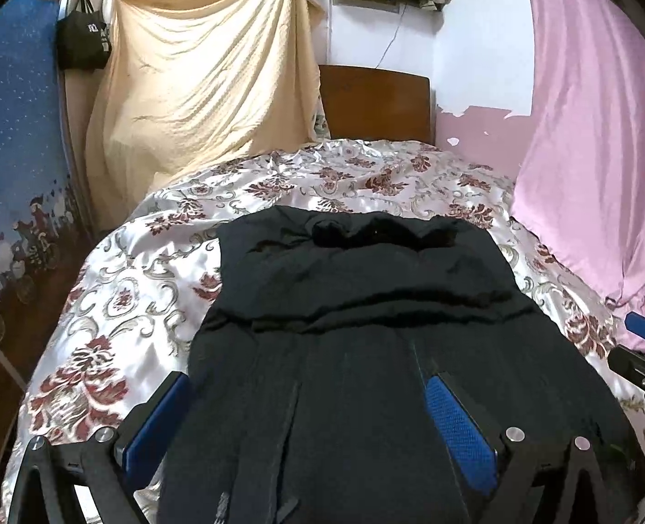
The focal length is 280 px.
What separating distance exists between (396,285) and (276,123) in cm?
120.3

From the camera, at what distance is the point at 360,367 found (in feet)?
0.89

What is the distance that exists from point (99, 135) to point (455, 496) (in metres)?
1.50

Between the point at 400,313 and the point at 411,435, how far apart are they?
156 mm

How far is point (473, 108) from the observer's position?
1233 mm

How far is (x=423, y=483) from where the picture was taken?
152 mm

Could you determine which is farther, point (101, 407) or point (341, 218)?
point (341, 218)

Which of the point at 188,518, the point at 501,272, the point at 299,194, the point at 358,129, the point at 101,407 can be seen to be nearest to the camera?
the point at 188,518

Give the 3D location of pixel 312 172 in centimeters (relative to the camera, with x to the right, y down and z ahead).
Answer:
(-3.5, -32.7, 99.8)

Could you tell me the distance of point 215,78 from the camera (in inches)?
41.21

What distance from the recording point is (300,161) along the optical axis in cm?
117.2

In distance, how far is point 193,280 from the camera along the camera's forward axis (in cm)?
42.2

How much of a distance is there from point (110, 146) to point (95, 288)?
92.6 cm

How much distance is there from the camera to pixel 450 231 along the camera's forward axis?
45.0cm

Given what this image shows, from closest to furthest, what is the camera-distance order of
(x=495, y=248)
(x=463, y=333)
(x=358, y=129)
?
(x=463, y=333)
(x=495, y=248)
(x=358, y=129)

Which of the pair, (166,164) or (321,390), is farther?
(166,164)

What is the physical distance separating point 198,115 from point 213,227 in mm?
816

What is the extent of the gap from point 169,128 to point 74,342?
1021 mm

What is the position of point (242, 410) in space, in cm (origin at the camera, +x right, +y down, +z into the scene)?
(-7.1, 13.1, 21.8)

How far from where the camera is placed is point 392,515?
5.07 inches

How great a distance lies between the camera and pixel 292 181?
2.639ft

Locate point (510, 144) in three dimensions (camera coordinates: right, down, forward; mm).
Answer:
(875, -575, 1027)

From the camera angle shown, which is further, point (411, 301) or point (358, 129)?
point (358, 129)
